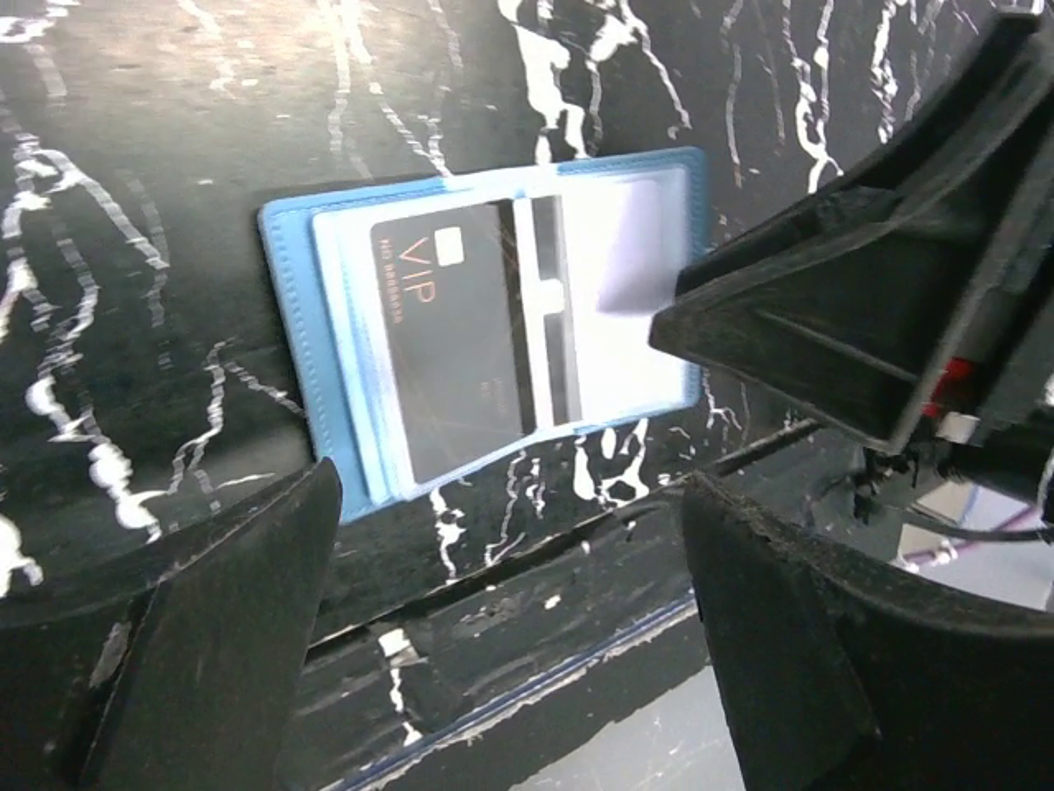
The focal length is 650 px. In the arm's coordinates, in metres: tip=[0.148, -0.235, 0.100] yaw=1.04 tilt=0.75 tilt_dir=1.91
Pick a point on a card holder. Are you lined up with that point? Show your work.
Card holder: at (466, 313)
Going straight down, the gripper lands at: (395, 397)
Offset right in the image ~ 0.026 m
Offset up in the image ~ 0.025 m
Image right, in the arm's axes = (cos(yaw), sin(yaw)) = (cos(1.04), sin(1.04)) = (0.506, 0.862)
Image up, in the arm's axes = (-sin(yaw), cos(yaw)) = (-0.862, 0.506)
Move = offset right * image right + offset up * image up = 0.026 * (0.506, 0.862) + 0.025 * (-0.862, 0.506) = (-0.008, 0.035) m
Goal = tip + move = (0.148, -0.235) + (-0.008, 0.035) = (0.140, -0.200) m
Length of the move = sqrt((-0.008)**2 + 0.035**2) = 0.036 m
Lined up (within 0.02 m)? 0.036 >= 0.02, so no
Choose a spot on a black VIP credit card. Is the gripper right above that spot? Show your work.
Black VIP credit card: at (445, 264)
Going straight down, the gripper lands at: (395, 397)
Offset right in the image ~ 0.020 m
Offset up in the image ~ 0.041 m
Image right, in the arm's axes = (cos(yaw), sin(yaw)) = (cos(1.04), sin(1.04)) = (0.506, 0.862)
Image up, in the arm's axes = (-sin(yaw), cos(yaw)) = (-0.862, 0.506)
Move = offset right * image right + offset up * image up = 0.020 * (0.506, 0.862) + 0.041 * (-0.862, 0.506) = (-0.025, 0.038) m
Goal = tip + move = (0.148, -0.235) + (-0.025, 0.038) = (0.123, -0.197) m
Length of the move = sqrt((-0.025)**2 + 0.038**2) = 0.045 m
Lined up (within 0.02 m)? 0.045 >= 0.02, so no
